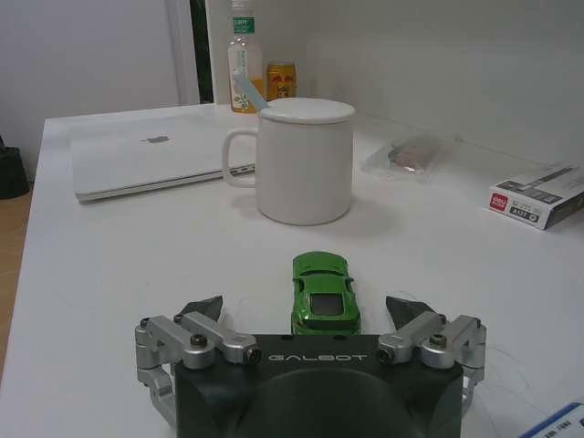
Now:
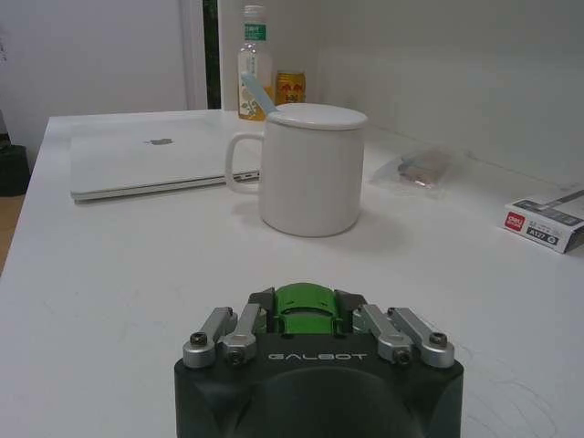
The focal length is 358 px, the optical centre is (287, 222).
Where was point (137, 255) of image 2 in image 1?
[144, 251]
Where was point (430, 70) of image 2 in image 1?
[417, 57]
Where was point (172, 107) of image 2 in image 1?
[164, 101]
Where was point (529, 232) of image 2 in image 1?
[512, 211]
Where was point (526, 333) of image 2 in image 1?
[506, 304]
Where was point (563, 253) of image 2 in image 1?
[543, 229]
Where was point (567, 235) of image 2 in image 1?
[546, 213]
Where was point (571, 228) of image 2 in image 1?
[550, 206]
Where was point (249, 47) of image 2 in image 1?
[239, 41]
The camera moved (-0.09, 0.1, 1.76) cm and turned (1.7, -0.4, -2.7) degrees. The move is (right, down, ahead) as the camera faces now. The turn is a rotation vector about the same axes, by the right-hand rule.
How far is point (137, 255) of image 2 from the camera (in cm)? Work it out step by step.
Match in image 1: (144, 251)
Lens distortion: small
With the camera's turn undone = (144, 251) rotated by (-1.7, 0.4, 2.7) degrees = (145, 255)
Disparity in x = 145 − 137 = 8 px, too small to triangulate
Depth ≈ 26.7 cm
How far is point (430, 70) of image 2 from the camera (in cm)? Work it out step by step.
Match in image 1: (417, 57)
Lens distortion: small
With the camera's turn undone = (417, 57) rotated by (-1.7, 0.4, 2.7) degrees = (425, 76)
Disparity in y = 76 − 70 = 6 px, too small to triangulate
Depth ≈ 58.3 cm
